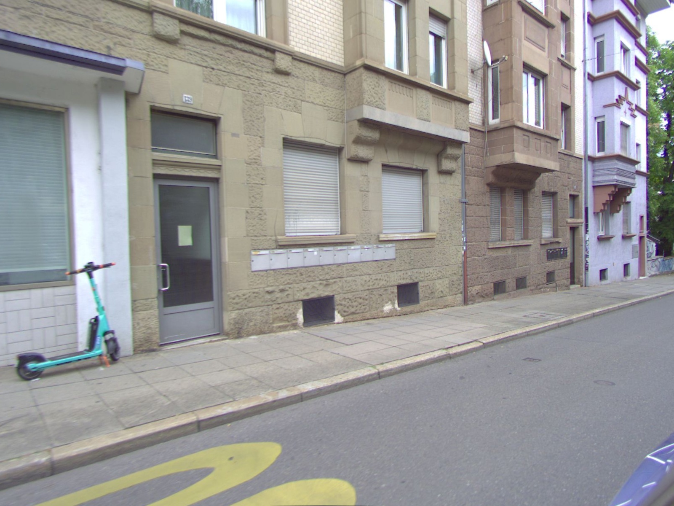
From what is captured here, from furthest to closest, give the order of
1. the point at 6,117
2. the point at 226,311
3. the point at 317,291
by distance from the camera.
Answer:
the point at 317,291 → the point at 226,311 → the point at 6,117

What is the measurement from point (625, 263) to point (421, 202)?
16196 mm

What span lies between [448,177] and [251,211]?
5.84m

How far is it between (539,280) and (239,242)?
1146 cm

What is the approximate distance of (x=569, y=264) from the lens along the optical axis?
16.1 m

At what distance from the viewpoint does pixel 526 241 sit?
1361 centimetres

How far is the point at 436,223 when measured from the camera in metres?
10.4

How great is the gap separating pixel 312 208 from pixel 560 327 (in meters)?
5.64

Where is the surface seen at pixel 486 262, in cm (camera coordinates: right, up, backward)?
(424, -27, -1203)

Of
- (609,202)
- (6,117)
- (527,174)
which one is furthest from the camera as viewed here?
(609,202)

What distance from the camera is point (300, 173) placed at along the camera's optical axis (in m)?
7.81

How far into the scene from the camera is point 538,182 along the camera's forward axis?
1420cm

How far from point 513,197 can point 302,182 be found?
804 centimetres

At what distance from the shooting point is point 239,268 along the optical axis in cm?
676

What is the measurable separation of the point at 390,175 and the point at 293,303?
12.5 ft

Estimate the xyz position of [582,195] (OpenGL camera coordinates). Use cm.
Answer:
(982, 223, -1703)

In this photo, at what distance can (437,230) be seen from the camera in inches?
411

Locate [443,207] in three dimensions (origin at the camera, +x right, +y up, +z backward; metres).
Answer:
(2.66, 1.11, -10.61)

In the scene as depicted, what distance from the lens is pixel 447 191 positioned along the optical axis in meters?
10.7

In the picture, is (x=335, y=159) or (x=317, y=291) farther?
(x=335, y=159)

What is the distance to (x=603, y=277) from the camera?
1975cm

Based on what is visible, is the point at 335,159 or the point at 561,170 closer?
the point at 335,159

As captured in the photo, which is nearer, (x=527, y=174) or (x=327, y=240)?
(x=327, y=240)
